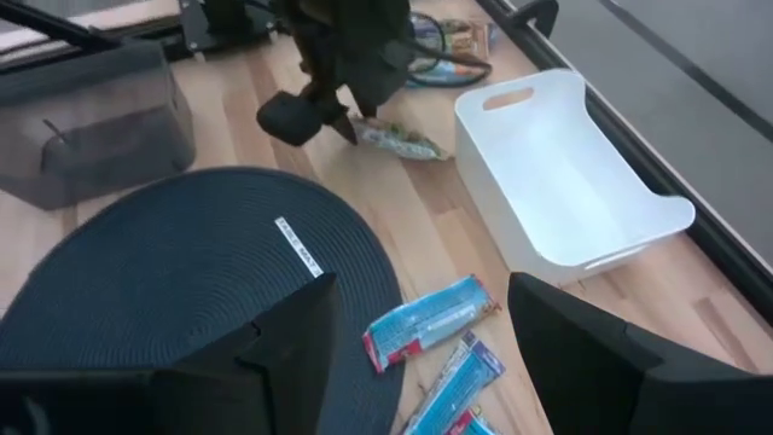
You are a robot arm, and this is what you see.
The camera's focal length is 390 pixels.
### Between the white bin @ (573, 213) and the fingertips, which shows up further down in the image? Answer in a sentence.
The fingertips are further down in the image.

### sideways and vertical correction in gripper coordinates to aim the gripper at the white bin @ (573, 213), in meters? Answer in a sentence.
To center the white bin @ (573, 213) on the tool axis, the gripper moves 0.179 m right and 0.077 m down.

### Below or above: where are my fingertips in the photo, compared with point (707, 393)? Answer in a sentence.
The fingertips appear above point (707, 393) in the photo.

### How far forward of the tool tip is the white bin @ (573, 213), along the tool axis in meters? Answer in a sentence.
Ignoring sideways offset, the white bin @ (573, 213) is ahead of the fingertips along the gripper's pointing direction by 0.281 m.

